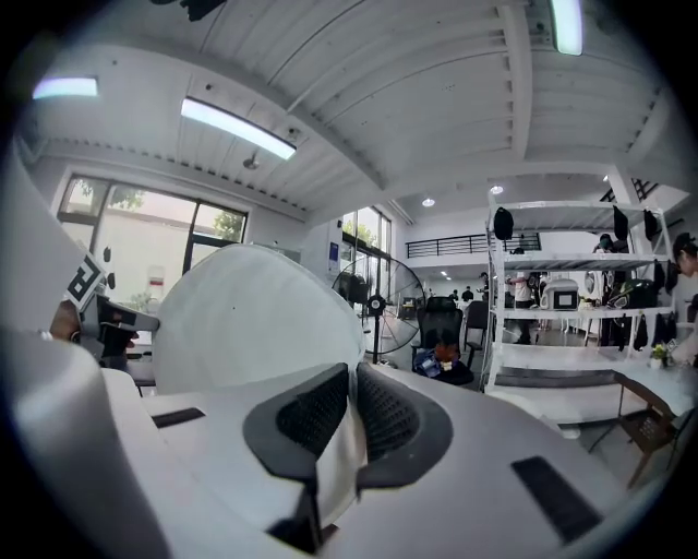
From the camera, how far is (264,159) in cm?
193.9

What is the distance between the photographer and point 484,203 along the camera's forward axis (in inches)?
208.87

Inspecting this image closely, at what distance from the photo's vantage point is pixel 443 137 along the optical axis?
144.9 centimetres

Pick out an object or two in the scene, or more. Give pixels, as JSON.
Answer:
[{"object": "cushion", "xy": [256, 311]}]

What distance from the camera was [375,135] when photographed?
159.7cm

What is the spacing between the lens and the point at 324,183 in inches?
102.73

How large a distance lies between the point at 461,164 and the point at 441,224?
5494mm

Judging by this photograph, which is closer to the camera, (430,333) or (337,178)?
(430,333)

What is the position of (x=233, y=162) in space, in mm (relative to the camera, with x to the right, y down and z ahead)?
(-1785, -1765, 1866)

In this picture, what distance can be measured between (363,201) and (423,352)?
2468mm

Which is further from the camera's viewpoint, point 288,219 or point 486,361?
point 288,219

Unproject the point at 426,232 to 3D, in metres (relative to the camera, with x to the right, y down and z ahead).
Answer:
(3.351, -2.115, 6.917)

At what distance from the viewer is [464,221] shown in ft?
19.687

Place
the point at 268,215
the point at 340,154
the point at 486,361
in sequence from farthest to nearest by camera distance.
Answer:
1. the point at 268,215
2. the point at 340,154
3. the point at 486,361

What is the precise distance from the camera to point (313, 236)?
387.9 cm

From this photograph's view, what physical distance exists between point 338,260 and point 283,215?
1.897m

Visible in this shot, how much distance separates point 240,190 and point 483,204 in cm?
804.9

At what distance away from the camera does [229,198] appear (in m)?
2.430
